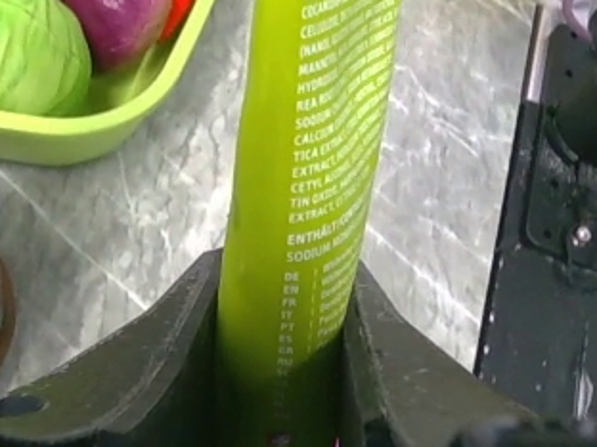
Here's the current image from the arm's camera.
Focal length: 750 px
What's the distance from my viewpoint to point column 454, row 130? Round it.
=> 50 centimetres
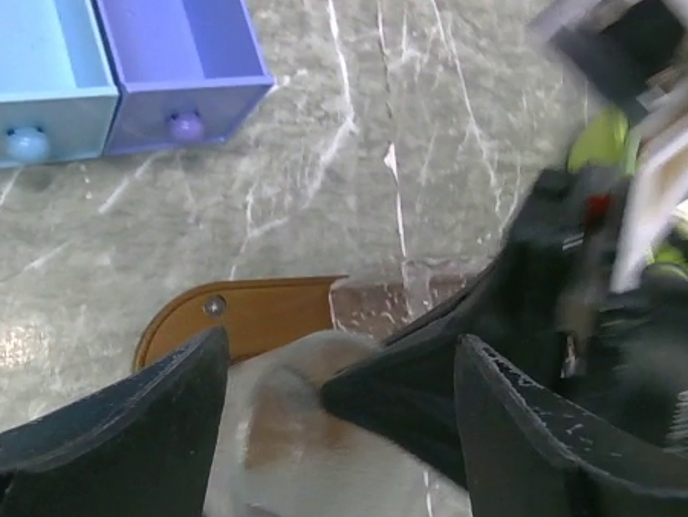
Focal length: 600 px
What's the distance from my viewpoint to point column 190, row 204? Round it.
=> 35 centimetres
